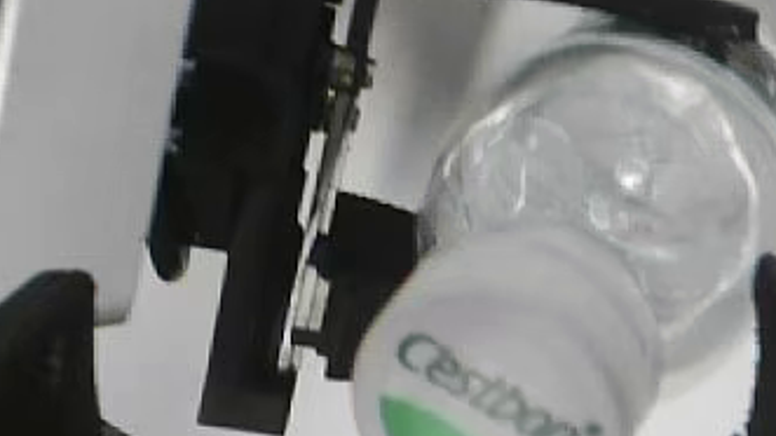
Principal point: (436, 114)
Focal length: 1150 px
- Suppose the fingertips of the gripper sit at the origin. Along the camera axes, x right, y down, z forward, where is the bottle, in cm?
= (2.7, -1.0, 5.7)
